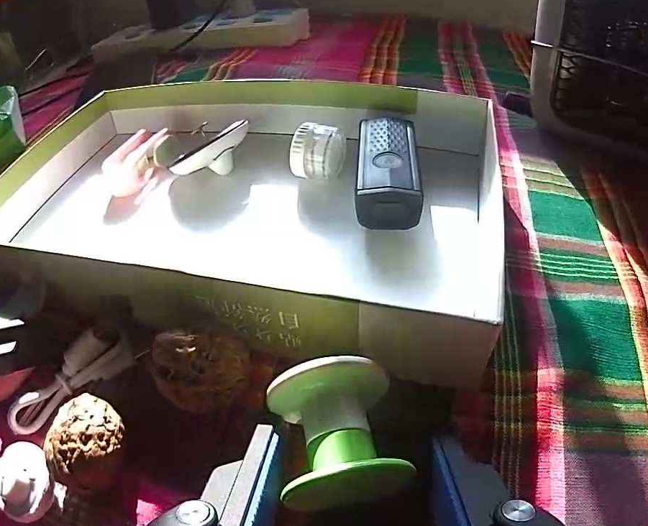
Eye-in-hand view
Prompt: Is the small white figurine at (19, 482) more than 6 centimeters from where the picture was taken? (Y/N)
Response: Y

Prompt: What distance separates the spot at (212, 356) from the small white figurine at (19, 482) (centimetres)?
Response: 7.5 centimeters

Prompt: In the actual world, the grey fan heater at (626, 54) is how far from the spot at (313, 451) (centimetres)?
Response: Around 25.0 centimeters, point to point.

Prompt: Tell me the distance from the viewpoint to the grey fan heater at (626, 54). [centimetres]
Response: Roughly 18.3 centimeters from the viewpoint.

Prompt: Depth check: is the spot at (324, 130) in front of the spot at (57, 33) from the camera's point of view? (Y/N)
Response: Y

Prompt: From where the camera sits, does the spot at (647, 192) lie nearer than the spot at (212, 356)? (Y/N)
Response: N

